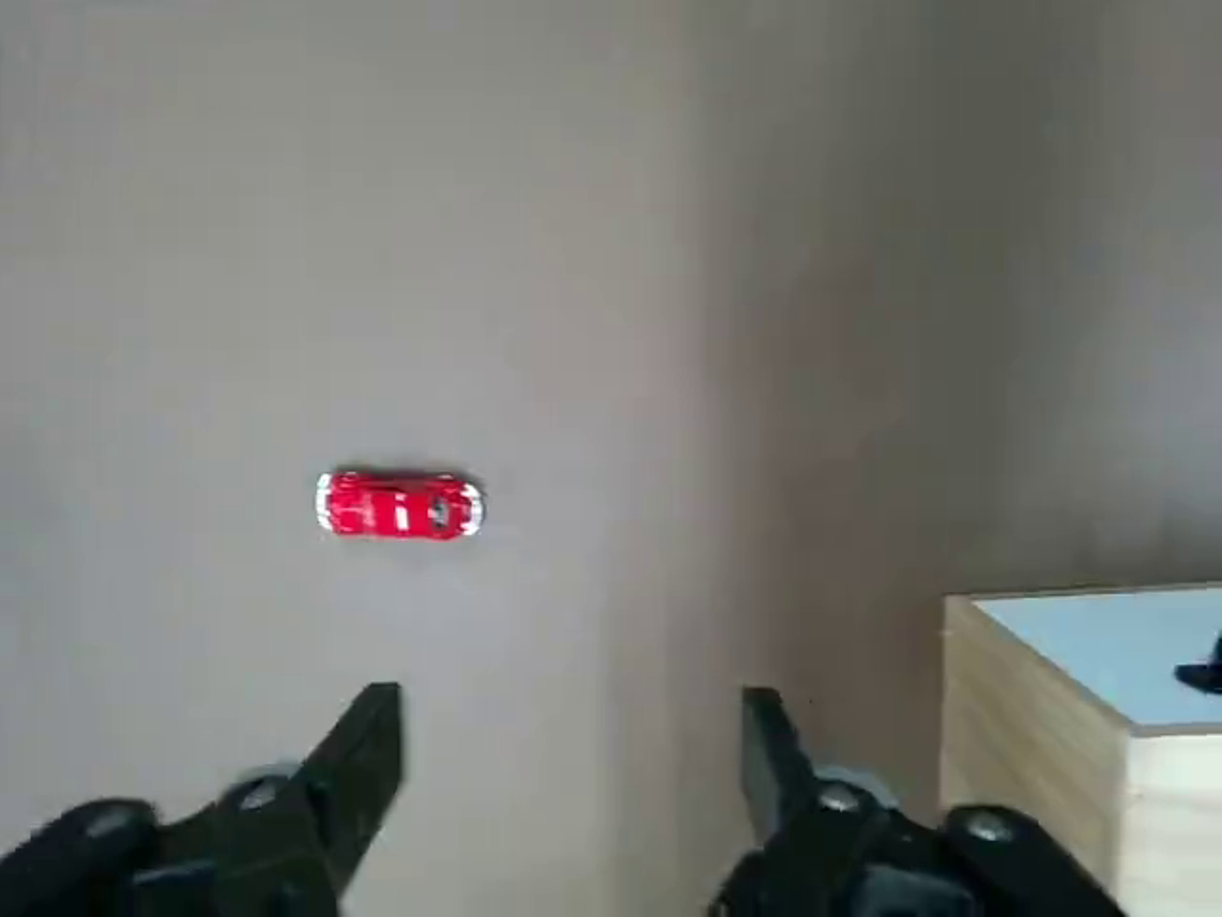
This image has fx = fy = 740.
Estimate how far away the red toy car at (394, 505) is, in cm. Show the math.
Real size: about 12.3 cm
Endpoints: (315, 502), (481, 510)
Size in the image = sqrt((481 - 315)^2 + (510 - 502)^2) = 166 px
Distance = focal length * real size / size in the image = 740 * 12.3 / 166 = 54.8 cm
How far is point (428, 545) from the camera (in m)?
0.558
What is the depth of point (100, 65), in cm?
49.8
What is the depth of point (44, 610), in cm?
57.0
